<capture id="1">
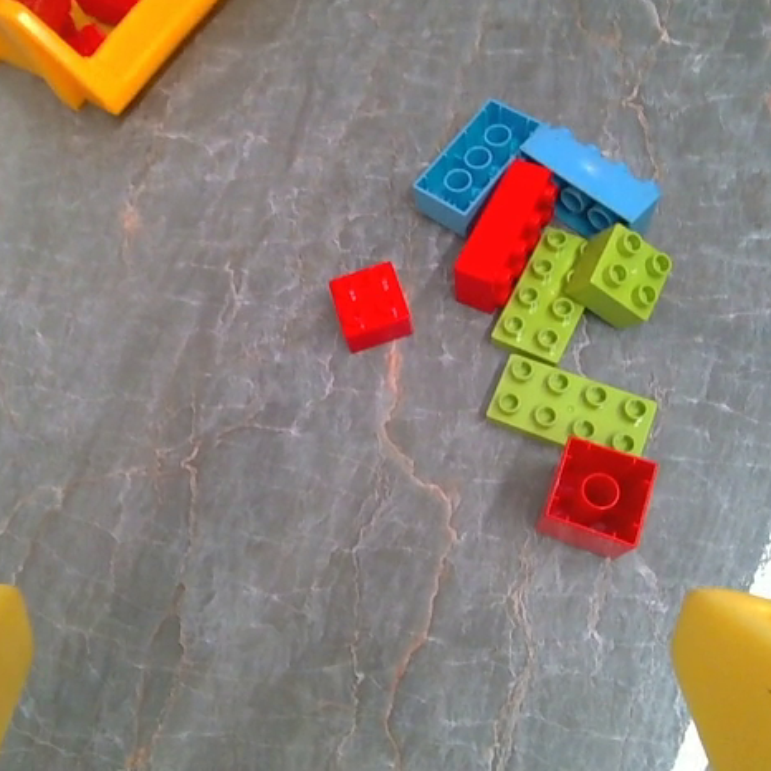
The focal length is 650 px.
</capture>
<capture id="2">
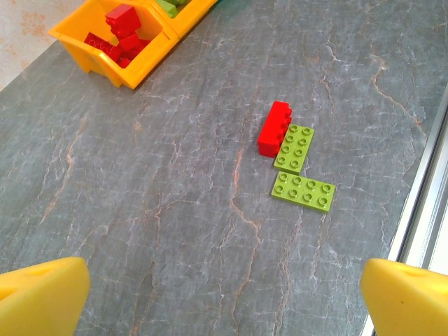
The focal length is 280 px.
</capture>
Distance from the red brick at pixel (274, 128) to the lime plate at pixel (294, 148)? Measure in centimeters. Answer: 3.4 cm
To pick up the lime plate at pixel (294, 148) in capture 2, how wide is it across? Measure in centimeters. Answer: 3.0 cm
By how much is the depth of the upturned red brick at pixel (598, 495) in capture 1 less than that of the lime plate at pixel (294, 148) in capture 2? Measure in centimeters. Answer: 9.5 cm
